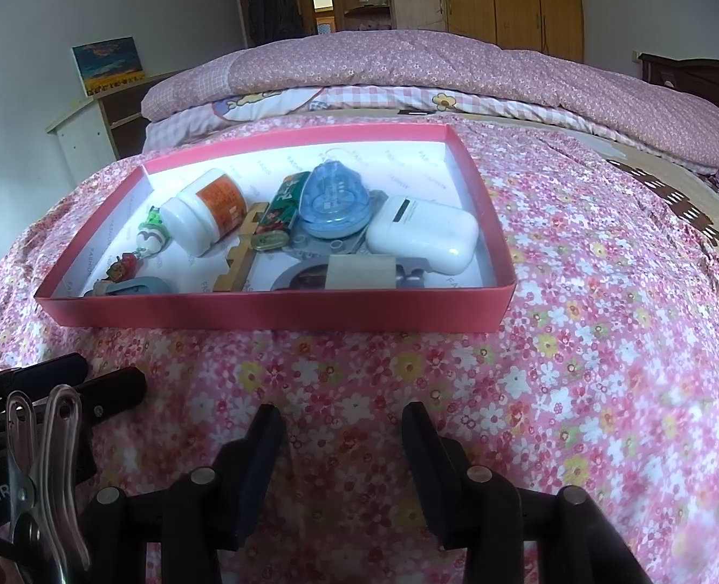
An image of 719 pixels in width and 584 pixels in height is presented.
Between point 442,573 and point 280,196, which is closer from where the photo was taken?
point 442,573

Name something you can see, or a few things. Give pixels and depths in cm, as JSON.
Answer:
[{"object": "white earbud case", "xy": [422, 234], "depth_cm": 15.4}]

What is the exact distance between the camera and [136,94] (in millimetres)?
1037

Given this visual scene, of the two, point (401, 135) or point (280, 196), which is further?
point (401, 135)

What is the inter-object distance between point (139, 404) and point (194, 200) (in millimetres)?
113

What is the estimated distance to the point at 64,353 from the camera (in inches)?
5.91

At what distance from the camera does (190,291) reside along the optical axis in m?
0.17

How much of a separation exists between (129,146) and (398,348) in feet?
4.93

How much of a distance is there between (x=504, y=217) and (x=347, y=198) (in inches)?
4.08

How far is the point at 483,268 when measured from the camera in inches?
6.22

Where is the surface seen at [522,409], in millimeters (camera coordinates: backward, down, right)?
(-117, 46, 67)

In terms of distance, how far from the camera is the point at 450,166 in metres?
0.23

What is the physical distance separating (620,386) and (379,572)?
128 millimetres

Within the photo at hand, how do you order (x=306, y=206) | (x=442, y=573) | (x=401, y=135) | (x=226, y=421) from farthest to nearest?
(x=401, y=135) > (x=306, y=206) > (x=226, y=421) > (x=442, y=573)

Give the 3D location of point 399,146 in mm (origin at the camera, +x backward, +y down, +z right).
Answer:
(-245, -116, 32)

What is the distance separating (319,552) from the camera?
0.09 meters

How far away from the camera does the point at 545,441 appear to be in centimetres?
10.7

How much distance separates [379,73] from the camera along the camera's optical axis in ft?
1.94
